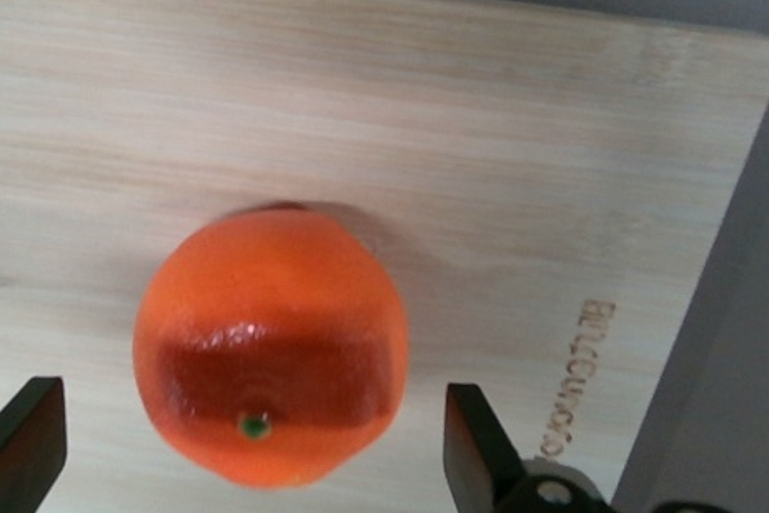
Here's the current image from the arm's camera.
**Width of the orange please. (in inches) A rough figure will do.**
3 inches

